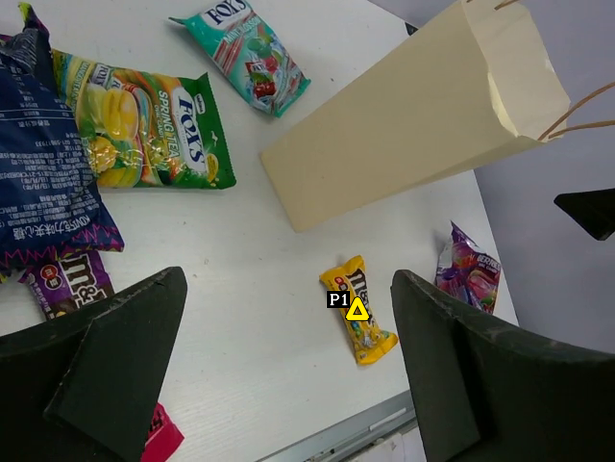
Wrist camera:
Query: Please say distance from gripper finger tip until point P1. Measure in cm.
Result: 33.4
